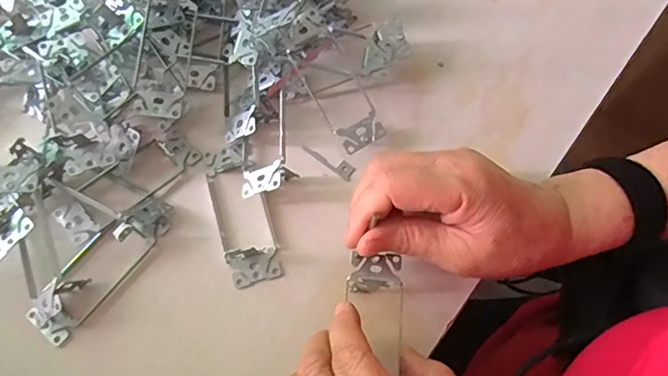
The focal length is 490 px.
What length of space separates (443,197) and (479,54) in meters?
0.182

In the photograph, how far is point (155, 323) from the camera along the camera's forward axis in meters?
0.321

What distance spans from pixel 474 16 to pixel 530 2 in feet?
0.168

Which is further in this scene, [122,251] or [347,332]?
[122,251]

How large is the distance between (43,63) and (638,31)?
1.557 ft

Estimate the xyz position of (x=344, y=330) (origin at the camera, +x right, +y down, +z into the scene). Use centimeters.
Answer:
(0.6, 7.8, 26.8)

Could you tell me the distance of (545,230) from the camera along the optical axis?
28.6cm

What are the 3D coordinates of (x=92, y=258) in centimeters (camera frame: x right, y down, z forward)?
(-16.5, 4.8, 33.2)

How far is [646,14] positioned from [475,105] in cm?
18.4

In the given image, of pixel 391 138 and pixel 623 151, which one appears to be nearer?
pixel 391 138

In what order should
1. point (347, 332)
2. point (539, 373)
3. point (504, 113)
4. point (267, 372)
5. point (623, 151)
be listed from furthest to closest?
point (623, 151) > point (504, 113) > point (539, 373) > point (267, 372) > point (347, 332)

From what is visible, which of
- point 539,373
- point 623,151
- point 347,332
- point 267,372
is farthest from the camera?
point 623,151

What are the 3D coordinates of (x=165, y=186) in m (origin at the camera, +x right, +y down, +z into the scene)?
(-0.122, -0.001, 0.355)

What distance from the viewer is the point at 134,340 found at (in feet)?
1.042

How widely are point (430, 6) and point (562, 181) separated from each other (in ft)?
0.633

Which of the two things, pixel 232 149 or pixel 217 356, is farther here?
pixel 232 149

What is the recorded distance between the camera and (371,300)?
13.02 inches

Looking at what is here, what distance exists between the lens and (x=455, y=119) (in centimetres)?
38.1

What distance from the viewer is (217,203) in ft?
1.154

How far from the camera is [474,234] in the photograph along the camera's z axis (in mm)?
283

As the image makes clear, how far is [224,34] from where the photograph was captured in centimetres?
38.6

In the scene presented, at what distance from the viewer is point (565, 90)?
1.306ft

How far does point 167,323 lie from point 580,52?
1.270 feet
